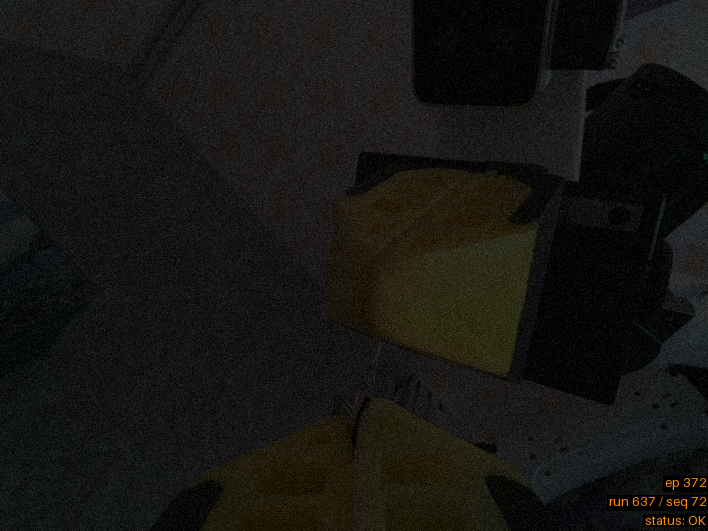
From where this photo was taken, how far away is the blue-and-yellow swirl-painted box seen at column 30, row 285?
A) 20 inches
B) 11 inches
B
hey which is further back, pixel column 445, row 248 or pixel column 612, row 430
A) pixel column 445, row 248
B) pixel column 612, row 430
B
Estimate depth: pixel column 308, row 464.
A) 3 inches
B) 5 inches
A
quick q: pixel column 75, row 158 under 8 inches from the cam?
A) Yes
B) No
B
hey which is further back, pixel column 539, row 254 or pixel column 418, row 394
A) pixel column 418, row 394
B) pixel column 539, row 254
A
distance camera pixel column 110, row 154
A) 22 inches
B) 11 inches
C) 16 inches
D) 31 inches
A
